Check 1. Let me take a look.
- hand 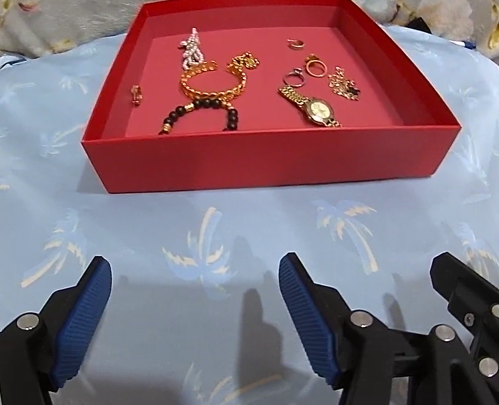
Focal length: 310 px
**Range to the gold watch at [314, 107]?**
Approximately 0.230 m.

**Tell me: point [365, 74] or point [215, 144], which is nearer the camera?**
Point [215, 144] is the nearer one.

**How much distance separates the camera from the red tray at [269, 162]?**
The depth is 0.178 m.

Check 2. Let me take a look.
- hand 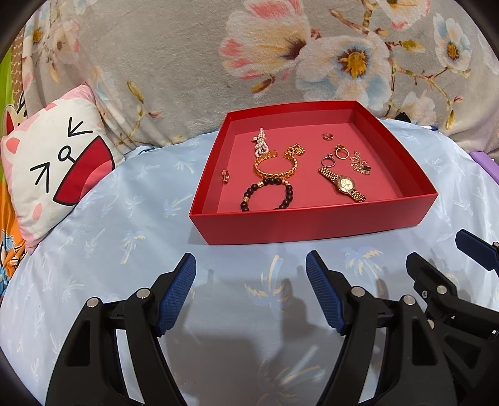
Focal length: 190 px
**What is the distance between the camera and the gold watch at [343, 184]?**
Maybe 0.202 m.

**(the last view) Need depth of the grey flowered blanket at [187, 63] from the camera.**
It's 0.296 m away.

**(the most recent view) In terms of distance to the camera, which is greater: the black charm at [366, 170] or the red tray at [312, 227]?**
That would be the black charm.

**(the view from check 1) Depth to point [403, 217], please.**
Estimated at 0.185 m.

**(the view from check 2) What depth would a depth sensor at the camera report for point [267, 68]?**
Point [267, 68] sits about 0.307 m away.

